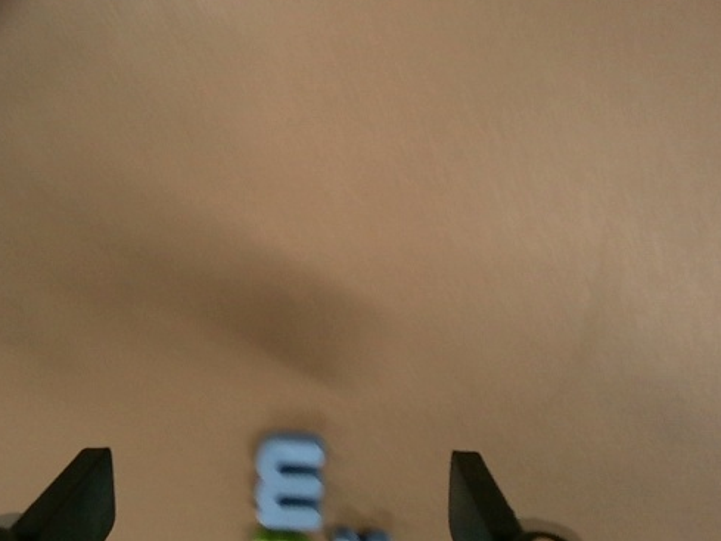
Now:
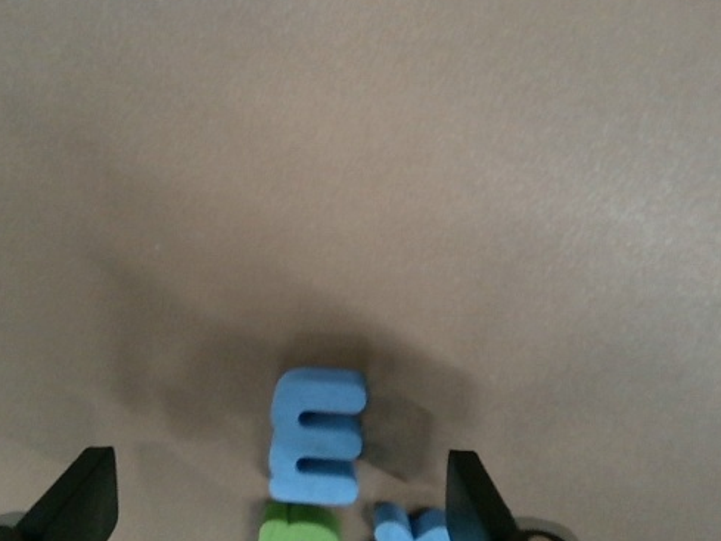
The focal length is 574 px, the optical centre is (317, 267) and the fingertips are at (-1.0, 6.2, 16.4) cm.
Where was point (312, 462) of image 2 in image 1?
[288, 500]
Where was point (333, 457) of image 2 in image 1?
[303, 497]
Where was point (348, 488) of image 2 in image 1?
[315, 518]
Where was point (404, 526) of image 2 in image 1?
out of view
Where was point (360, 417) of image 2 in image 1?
[321, 469]
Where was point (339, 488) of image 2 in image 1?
[309, 518]
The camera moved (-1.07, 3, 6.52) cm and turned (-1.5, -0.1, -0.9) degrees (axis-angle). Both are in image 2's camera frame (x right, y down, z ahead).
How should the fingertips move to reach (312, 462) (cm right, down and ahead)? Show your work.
Same point in image 1: (288, 500)
Lens distortion: small
Without the rotation = (288, 500) rotated by (1.5, 0.1, 0.9) degrees = (286, 482)
Parallax in x = 286 − 312 = -26 px
Pixels from centre = 286 − 317 = -31 px
Depth = (focal length × move right − pixels from centre × move ahead) ÷ parallax = (574 × (-1.07) − (-31) × 6.52) ÷ (-26) = (-614.18 − (-202.12)) ÷ (-26) = -412.06 ÷ (-26) = 15.8 cm
Right of the camera = (x − centre x) × depth ÷ focal length = (312 − 317) × 15.8 ÷ 574 = -0.1 cm
Down from the camera = (y − centre y) × depth ÷ focal length = (462 − 267) × 15.8 ÷ 574 = 5.4 cm
From the fingertips = (right, down, depth) − fingertips = (-0.1, 5.4, 15.8) − (-1.0, 6.2, 16.4) = (0.9, -0.8, -0.6) cm
Would the fingertips close on that exact spot? yes
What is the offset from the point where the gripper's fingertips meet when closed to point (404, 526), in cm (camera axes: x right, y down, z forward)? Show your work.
Same point in image 1: out of view, so can't triangulate
Estimated depth ≈ 15.6 cm
Right of the camera = (x − centre x) × depth ÷ focal length = (404 − 317) × 15.6 ÷ 574 = 2.4 cm
Down from the camera = (y − centre y) × depth ÷ focal length = (526 − 267) × 15.6 ÷ 574 = 7.0 cm
From the fingertips = (right, down, depth) − fingertips = (2.4, 7.0, 15.6) − (-1.0, 6.2, 16.4) = (3.4, 0.8, -0.8) cm
Would the fingertips close on that exact spot? maybe
